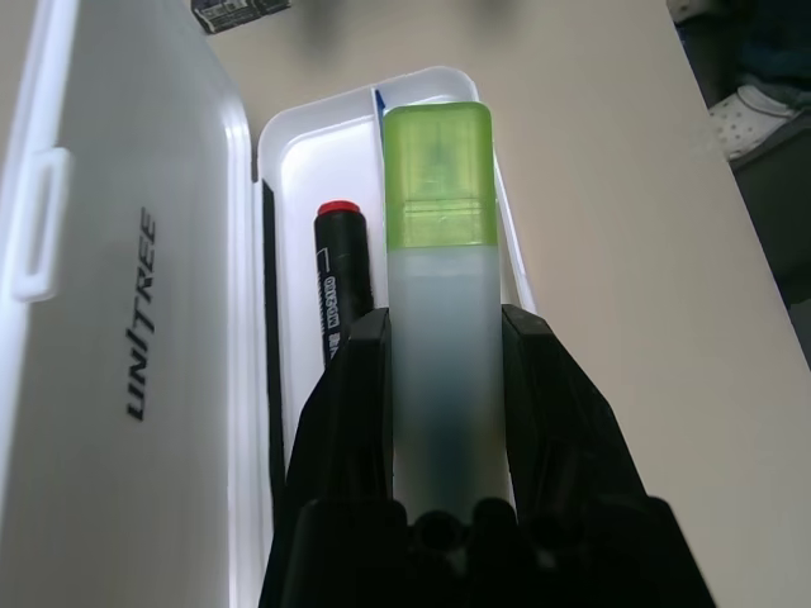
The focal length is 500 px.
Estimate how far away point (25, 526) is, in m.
0.07
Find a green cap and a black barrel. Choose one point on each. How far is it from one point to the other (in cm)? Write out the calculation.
Green cap: at (437, 146), depth ≈ 11.0 cm
Black barrel: at (342, 247), depth ≈ 17.1 cm
Gap in the image plane ≈ 3.2 cm
Depth gap = 17.1 − 11.0 = 6.1 cm
Distance = √(gap in the image plane² + depth gap²) = √(3.2² + 6.1²) = 6.9 cm
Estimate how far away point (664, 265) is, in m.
0.16
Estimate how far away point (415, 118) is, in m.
0.11
